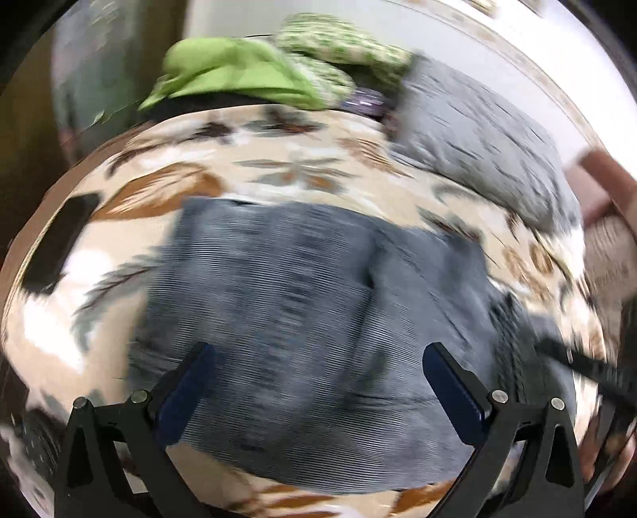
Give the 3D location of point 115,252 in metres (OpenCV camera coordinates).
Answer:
(-0.188, -0.020, 0.170)

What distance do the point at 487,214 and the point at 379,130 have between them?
12.88 inches

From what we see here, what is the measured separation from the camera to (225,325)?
13.1cm

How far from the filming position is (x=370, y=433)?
0.116m

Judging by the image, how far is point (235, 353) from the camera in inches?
4.91

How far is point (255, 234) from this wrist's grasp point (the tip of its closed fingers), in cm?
8.0

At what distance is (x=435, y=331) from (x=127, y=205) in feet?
1.086

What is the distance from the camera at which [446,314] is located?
0.660 feet

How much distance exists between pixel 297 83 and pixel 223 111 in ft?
0.530

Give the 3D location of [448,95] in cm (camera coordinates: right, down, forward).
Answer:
(32.4, -44.1, 41.6)

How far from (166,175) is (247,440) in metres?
0.292

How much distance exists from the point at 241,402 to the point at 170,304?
0.074 meters

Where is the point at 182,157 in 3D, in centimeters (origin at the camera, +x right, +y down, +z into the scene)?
(-19.1, -16.5, 28.1)

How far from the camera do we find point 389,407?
0.126 m

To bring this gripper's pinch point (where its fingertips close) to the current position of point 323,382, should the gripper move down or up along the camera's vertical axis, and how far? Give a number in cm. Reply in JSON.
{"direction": "down", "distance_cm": 2.6}

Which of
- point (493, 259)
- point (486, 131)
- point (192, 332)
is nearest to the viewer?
point (192, 332)

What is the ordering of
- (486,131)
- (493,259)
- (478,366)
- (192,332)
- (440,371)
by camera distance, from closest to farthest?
(440,371) < (192,332) < (478,366) < (493,259) < (486,131)

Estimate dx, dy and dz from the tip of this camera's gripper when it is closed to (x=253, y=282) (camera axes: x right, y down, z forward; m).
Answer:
(-0.039, -0.029, 0.014)

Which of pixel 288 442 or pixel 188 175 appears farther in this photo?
pixel 188 175

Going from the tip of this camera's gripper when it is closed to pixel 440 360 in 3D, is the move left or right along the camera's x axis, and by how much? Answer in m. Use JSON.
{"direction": "right", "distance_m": 0.052}

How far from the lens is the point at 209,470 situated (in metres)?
0.098

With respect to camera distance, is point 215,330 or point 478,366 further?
point 478,366

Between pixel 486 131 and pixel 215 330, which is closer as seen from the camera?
pixel 215 330

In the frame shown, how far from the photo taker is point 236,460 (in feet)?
0.328

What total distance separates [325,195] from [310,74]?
0.334 meters

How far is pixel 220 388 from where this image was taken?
114 mm

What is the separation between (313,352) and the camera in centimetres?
13.3
